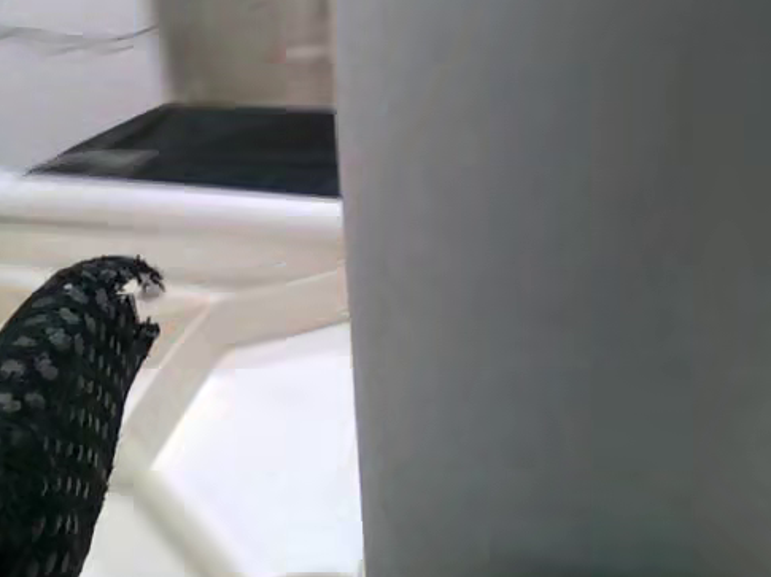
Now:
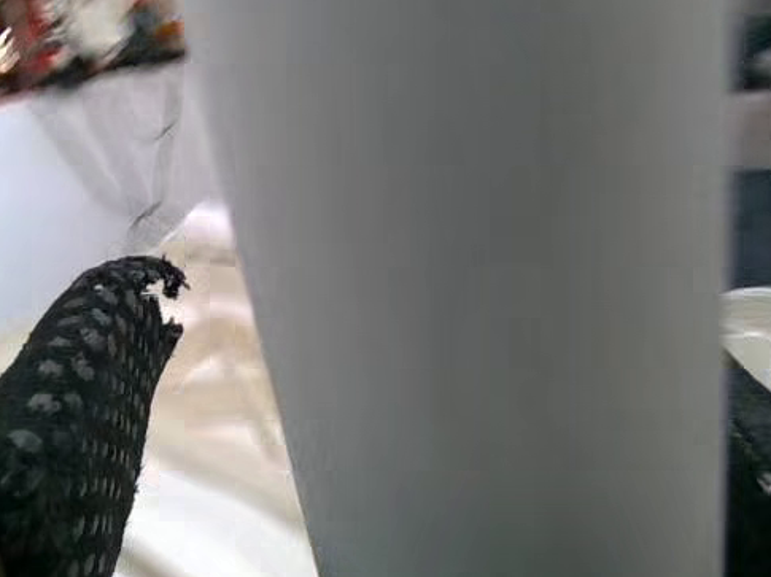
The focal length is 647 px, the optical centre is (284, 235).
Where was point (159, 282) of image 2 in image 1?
on the gripper
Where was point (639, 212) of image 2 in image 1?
out of view
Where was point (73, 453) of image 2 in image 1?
on the gripper
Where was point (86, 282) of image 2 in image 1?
on the gripper
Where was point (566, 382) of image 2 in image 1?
out of view
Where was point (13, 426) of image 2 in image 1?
on the gripper
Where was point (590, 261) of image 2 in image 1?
out of view
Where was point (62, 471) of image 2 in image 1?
on the gripper
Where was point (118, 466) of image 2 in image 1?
on the gripper
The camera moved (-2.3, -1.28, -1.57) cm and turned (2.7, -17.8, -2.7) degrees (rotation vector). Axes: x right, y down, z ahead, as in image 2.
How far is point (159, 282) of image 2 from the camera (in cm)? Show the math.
Same point in image 1: it moves with the camera, so can't triangulate
Estimated depth ~ 8.4 cm
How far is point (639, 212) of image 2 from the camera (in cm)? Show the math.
Same point in image 1: out of view, so can't triangulate
Estimated depth ~ 3.4 cm
